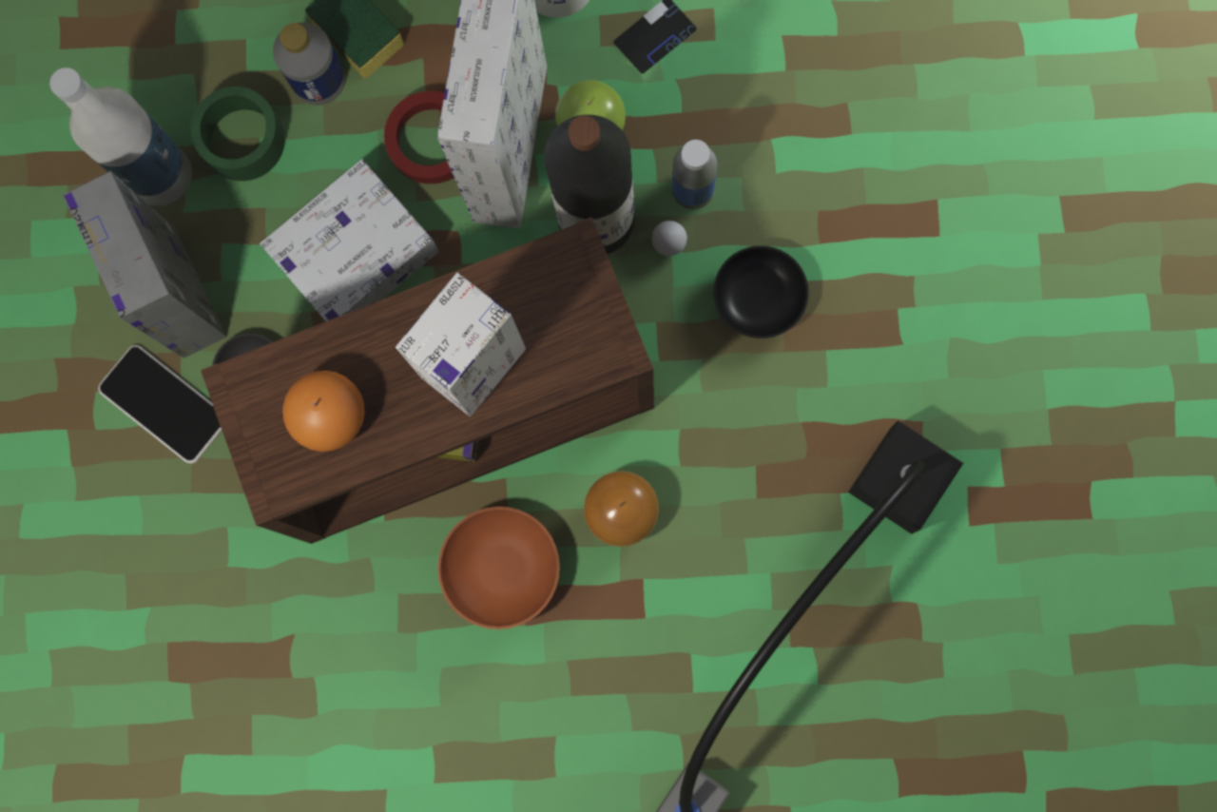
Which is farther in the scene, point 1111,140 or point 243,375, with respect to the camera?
point 1111,140

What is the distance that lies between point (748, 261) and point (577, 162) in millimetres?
322

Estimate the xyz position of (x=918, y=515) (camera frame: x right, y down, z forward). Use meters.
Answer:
(0.332, 0.118, 1.709)

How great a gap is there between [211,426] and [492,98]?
0.53 meters

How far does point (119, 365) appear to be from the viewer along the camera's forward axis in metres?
1.82

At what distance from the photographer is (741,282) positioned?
5.963 feet

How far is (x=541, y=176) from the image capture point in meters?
1.85

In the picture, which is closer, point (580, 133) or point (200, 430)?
point (580, 133)

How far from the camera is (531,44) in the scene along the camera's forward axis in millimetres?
1704

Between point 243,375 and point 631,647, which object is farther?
point 631,647

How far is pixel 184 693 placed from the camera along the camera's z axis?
176.8 centimetres

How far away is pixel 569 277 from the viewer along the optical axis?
157.3cm

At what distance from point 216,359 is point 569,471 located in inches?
16.46

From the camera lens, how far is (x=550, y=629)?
1767mm

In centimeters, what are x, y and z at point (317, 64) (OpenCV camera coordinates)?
(-32.4, -38.0, 177.6)

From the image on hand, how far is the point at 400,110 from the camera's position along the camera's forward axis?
184.2cm

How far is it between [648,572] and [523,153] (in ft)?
1.59
